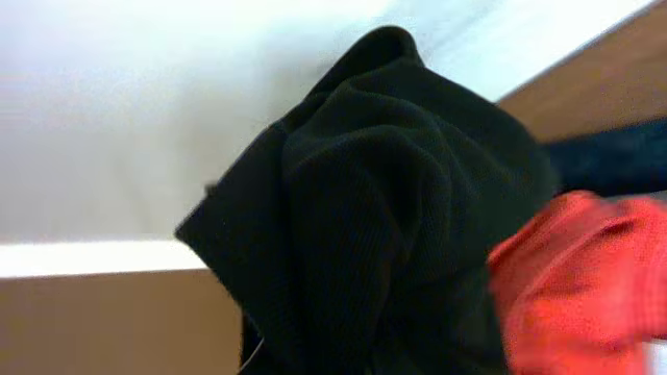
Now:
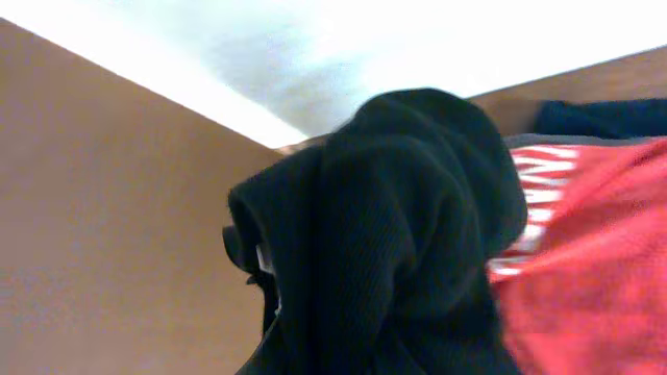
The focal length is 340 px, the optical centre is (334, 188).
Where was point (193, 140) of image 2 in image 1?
[161, 294]
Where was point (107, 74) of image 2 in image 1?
[70, 277]
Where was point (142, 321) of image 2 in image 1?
out of view
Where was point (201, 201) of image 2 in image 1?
[181, 346]
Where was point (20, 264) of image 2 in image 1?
out of view
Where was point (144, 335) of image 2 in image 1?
out of view
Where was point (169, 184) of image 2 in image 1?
[145, 345]
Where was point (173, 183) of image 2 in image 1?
[149, 342]
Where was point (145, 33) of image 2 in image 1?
[87, 236]
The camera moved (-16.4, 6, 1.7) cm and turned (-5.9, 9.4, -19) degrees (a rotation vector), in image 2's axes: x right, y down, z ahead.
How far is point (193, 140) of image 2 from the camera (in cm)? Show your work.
In image 1: (161, 294)
Lens distortion: small
With the camera's turn undone = (161, 294) rotated by (5.9, -9.4, 19) degrees = (66, 190)
Disparity in x = 66 - 193 = -127 px
Pixels from centre = 66 - 334 = -268 px
Depth = (focal length * move right - pixels from centre * move ahead) / disparity = (340 * (-16.4) - (-268) * 1.7) / (-127) = (-5576 - (-455.6)) / (-127) = -5120.4 / (-127) = 40.3 cm
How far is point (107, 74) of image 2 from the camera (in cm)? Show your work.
In image 1: (70, 277)
Lens distortion: small
With the camera's turn undone = (70, 277) rotated by (5.9, -9.4, 19) degrees = (-42, 138)
Disparity in x = -42 - 107 = -149 px
Pixels from centre = -42 - 334 = -376 px
Depth = (focal length * move right - pixels from centre * move ahead) / disparity = (340 * (-16.4) - (-376) * 1.7) / (-149) = (-5576 - (-639.2)) / (-149) = -4936.8 / (-149) = 33.1 cm
